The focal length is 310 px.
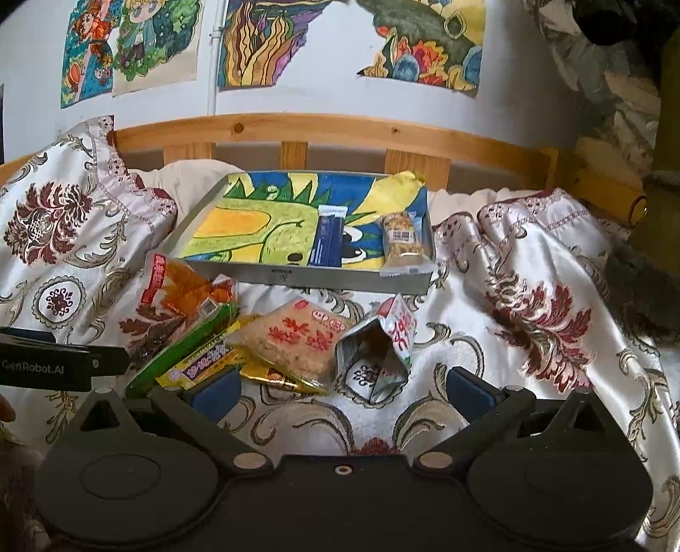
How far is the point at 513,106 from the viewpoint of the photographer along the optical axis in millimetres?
497

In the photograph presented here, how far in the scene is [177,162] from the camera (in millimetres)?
523

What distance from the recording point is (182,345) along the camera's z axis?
26.4cm

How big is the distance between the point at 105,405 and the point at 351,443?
0.15 m

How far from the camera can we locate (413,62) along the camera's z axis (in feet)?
1.58

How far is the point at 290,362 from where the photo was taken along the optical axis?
232 mm

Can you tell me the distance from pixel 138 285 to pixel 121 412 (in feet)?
1.21

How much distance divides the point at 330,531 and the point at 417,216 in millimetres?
439

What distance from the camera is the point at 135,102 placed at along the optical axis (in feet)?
1.74

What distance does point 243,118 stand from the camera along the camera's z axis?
19.76 inches

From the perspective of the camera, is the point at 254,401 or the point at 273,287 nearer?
the point at 254,401

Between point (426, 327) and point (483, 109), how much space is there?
0.49m

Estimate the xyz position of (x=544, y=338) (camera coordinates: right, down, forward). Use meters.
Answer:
(0.171, 0.039, 0.231)

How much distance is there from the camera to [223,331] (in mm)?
293

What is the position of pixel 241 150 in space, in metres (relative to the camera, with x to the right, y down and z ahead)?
(-0.194, -0.271, 0.540)

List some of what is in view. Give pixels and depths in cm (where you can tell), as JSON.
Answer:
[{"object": "nut bar", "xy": [402, 242], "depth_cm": 34.3}, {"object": "blue bar", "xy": [327, 240], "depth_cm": 41.8}, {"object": "opened foil pouch", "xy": [378, 348]}, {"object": "rice cracker packet", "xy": [298, 340], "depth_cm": 24.6}]

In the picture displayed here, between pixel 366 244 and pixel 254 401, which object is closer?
pixel 254 401

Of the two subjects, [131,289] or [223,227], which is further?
[223,227]
